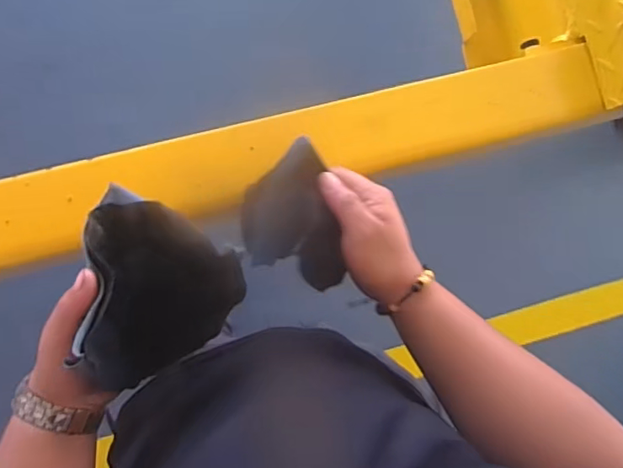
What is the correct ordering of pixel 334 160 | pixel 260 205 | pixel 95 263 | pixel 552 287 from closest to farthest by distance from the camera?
1. pixel 95 263
2. pixel 260 205
3. pixel 334 160
4. pixel 552 287

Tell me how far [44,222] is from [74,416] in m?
0.186

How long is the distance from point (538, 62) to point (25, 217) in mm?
534

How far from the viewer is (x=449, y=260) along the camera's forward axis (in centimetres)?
182.7

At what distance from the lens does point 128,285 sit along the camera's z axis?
1.337 ft

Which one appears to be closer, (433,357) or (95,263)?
(95,263)

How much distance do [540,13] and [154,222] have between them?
1.627ft

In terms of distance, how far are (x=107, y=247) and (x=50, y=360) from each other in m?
0.093

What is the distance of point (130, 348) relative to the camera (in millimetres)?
430

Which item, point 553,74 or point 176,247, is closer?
point 176,247

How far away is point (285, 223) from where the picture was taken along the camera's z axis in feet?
1.470

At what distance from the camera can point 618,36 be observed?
20.86 inches

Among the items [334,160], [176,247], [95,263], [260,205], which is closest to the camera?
[95,263]

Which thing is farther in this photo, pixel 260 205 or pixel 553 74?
pixel 553 74

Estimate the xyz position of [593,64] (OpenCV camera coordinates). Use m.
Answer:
(0.296, -0.179, 0.565)

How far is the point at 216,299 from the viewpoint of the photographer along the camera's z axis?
44.0cm

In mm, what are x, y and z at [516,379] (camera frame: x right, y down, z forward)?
(163, 116, 432)

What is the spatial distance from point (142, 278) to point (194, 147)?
0.515 feet

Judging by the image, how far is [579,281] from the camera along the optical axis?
165.5cm

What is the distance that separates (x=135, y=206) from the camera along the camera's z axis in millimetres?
388

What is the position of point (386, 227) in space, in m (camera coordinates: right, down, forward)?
(0.061, -0.006, 0.436)

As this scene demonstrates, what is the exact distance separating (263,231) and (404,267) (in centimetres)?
12.4

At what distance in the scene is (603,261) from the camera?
163.3cm
